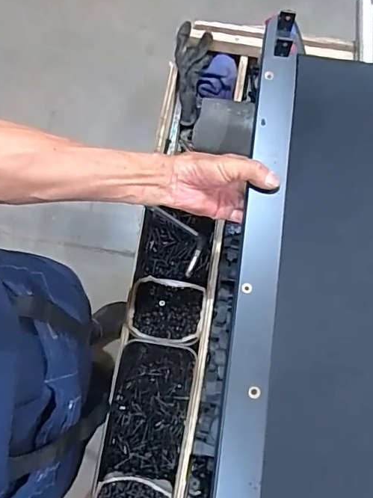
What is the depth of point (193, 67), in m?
0.88
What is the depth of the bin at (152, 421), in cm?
76.0
